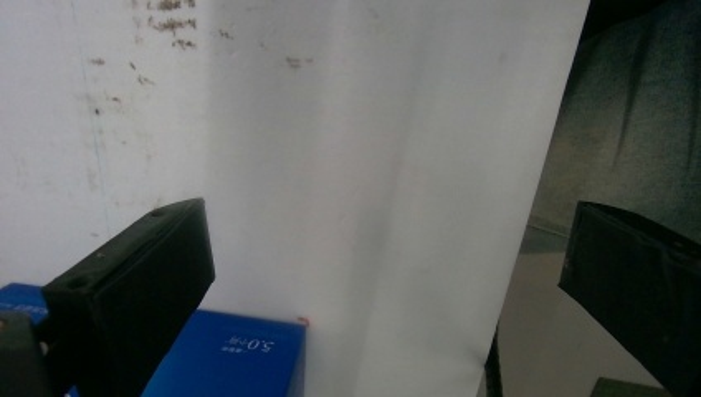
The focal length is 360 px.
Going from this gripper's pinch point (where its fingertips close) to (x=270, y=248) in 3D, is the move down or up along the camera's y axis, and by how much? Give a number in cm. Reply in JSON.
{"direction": "down", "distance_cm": 2.9}

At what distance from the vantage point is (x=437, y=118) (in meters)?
0.223

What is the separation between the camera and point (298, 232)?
0.836 ft

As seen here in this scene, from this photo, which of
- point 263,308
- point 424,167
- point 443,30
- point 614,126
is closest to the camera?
point 443,30

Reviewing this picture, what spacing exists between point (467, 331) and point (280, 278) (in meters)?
0.148

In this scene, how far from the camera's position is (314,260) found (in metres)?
0.261

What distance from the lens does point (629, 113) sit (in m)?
0.319

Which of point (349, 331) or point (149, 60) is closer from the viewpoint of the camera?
point (149, 60)

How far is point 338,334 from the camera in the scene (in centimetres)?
28.2

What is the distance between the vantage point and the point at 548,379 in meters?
0.489

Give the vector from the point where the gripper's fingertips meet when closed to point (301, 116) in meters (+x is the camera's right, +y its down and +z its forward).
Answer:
(-0.041, -0.060, 0.115)

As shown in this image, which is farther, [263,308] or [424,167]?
[263,308]

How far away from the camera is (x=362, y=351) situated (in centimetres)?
28.6

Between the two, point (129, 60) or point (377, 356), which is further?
point (377, 356)

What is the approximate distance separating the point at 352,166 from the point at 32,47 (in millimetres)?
217

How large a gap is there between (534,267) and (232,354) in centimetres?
34.7

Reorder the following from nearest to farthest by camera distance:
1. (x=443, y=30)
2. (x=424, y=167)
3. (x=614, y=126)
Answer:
(x=443, y=30)
(x=424, y=167)
(x=614, y=126)

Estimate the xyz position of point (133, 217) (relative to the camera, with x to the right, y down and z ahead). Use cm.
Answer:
(-15.9, 1.4, 26.1)

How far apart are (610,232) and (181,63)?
237mm

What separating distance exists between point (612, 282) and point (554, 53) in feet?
0.579

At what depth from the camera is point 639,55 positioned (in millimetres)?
320

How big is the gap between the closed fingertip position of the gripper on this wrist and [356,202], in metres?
0.131

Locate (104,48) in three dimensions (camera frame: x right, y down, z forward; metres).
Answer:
(-0.154, -0.094, 0.223)

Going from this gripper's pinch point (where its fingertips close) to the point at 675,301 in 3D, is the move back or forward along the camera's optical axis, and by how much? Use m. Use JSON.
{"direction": "back", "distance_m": 0.050}

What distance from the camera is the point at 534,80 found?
8.35 inches

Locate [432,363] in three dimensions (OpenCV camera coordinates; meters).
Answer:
(0.065, 0.131, 0.285)

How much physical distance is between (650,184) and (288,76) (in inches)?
12.95
